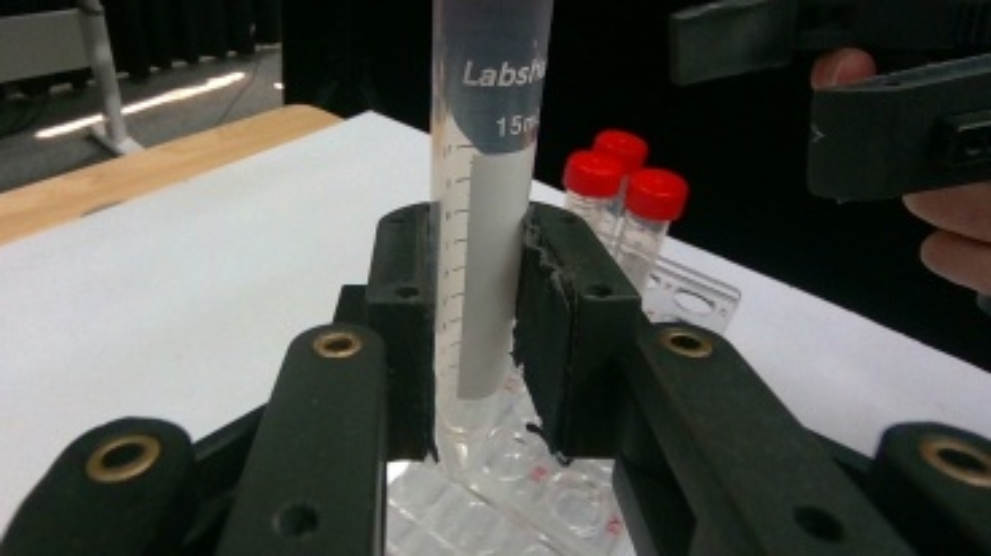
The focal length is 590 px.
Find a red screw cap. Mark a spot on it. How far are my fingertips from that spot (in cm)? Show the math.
Where the fingertips would meet: at (471, 273), depth: about 11.4 cm
Red screw cap: at (594, 173), depth: about 21.7 cm
Ahead = object depth - fingertip depth = 21.7 - 11.4 = 10.3 cm
Right of the fingertips: about 5.5 cm
Down from the fingertips: about -3.0 cm
Total distance = sqrt(ahead^2 + right^2 + down^2) = sqrt(10.3^2 + 5.5^2 + (-3.0)^2) = 12.1 cm
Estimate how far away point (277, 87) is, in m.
2.180
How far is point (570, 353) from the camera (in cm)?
6.8
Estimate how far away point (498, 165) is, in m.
0.079
